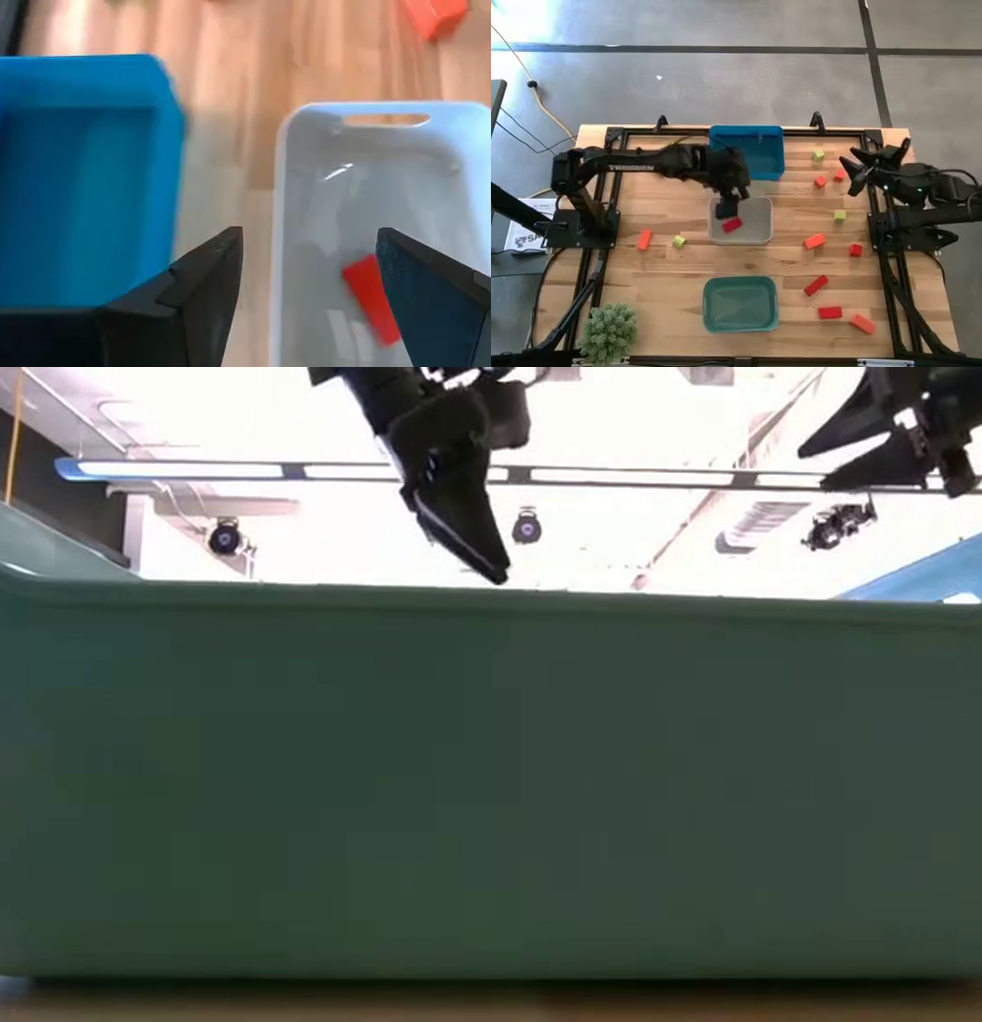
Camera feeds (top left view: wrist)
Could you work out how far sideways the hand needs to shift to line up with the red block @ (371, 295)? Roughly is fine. About 52 millimetres to the right, I think.
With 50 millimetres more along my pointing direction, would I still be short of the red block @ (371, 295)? yes
